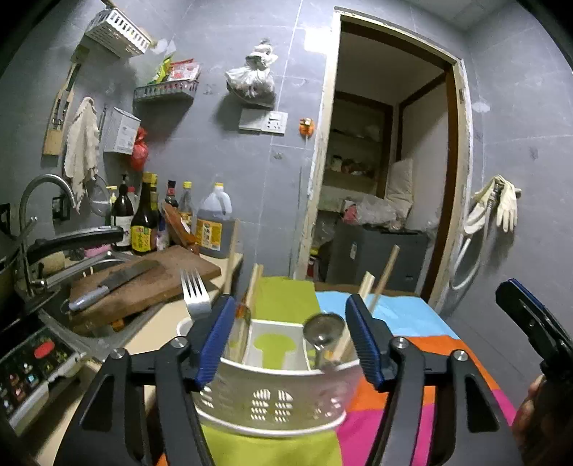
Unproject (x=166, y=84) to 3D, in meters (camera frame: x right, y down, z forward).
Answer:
(-0.448, -0.558, 0.604)

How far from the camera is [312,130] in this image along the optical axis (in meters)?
0.749

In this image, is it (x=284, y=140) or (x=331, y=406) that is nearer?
(x=331, y=406)

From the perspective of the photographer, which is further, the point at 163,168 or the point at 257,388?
the point at 163,168

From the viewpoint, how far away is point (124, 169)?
26.81 inches

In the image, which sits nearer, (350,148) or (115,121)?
(115,121)

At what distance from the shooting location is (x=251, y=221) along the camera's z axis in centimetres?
81.3

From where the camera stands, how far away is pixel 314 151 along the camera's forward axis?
777 mm

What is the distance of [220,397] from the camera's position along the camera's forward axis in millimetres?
160

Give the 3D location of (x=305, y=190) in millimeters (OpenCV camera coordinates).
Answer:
(70, -157, 800)

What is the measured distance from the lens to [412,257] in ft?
4.086

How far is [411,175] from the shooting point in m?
1.506

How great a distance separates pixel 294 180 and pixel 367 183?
59.92 inches

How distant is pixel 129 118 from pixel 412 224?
71.37 inches

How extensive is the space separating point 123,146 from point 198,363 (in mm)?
837

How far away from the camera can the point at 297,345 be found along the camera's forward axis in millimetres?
224

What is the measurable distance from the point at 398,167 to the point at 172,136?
1688 mm

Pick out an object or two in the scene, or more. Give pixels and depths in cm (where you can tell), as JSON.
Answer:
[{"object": "knife", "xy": [113, 283], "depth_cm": 37.9}, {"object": "fork", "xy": [194, 292], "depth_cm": 21.6}, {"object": "counter", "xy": [168, 316], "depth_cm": 35.9}, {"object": "sink", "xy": [63, 323]}, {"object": "colourful cloth", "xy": [407, 312], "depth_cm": 47.7}, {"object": "open doorway", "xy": [388, 171], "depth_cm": 192.2}]
